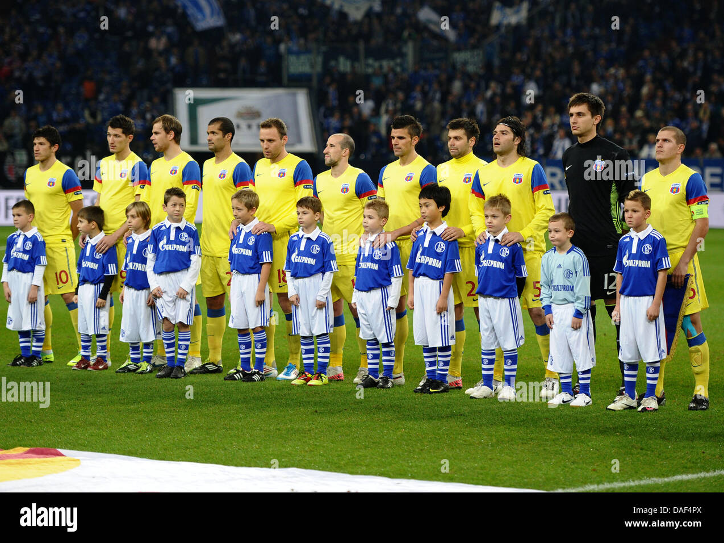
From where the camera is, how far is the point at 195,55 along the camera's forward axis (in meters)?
28.7

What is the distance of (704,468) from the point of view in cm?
525

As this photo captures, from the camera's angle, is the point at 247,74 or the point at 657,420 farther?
the point at 247,74

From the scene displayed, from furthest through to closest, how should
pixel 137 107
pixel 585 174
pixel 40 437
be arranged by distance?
1. pixel 137 107
2. pixel 585 174
3. pixel 40 437

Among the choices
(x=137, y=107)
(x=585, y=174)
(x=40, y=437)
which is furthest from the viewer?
(x=137, y=107)

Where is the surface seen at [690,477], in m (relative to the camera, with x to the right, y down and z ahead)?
(1.83, 1.15, 5.06)

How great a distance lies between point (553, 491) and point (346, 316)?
24.2 ft

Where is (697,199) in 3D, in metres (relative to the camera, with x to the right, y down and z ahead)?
(2.50, -0.54, 6.75)

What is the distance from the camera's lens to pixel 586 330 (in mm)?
6858

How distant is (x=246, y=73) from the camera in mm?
28619

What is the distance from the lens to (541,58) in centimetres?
2870

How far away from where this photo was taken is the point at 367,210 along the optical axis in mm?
7613

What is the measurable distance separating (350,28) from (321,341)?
25.1 metres

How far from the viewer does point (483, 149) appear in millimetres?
25896

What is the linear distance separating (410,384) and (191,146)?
62.7 ft

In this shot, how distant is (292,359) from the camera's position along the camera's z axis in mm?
8436

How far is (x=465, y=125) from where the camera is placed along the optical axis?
7724 mm

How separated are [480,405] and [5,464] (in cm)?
345

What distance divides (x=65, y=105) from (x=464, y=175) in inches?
891

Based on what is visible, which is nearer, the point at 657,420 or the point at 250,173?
the point at 657,420

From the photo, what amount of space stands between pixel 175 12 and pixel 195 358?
23.9 metres

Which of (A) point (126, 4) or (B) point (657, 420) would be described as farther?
(A) point (126, 4)
